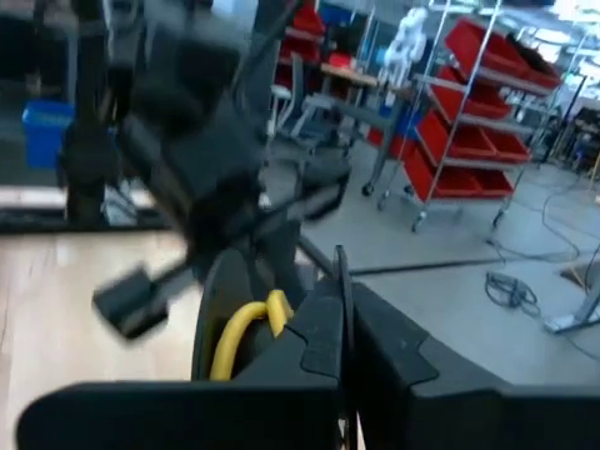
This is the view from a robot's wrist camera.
1. Which is nearer to us in this shot, the spot at <445, 110> or the spot at <180, 308>?
spot at <180, 308>
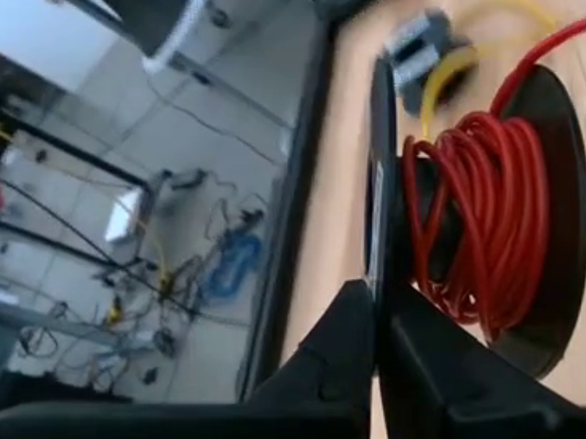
2. Which is nearer to us in this shot, the spot at <259, 152> or the spot at <580, 163>?
spot at <580, 163>
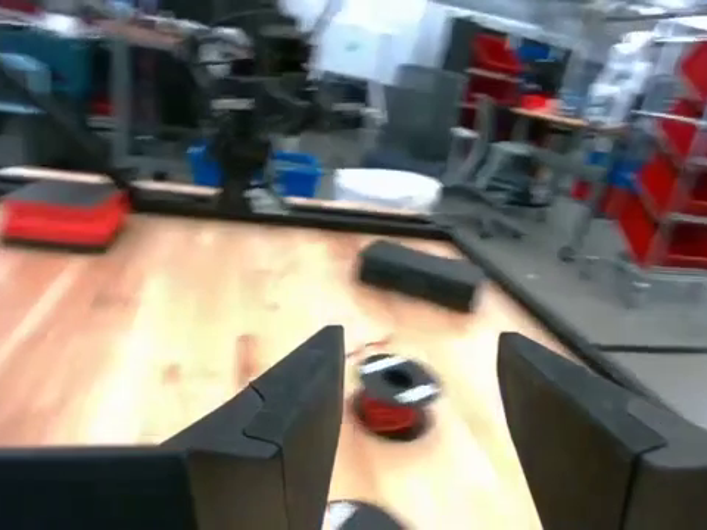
3. Which is nearer to us in this shot, the spot at <383, 131> or the spot at <519, 320>?
spot at <519, 320>
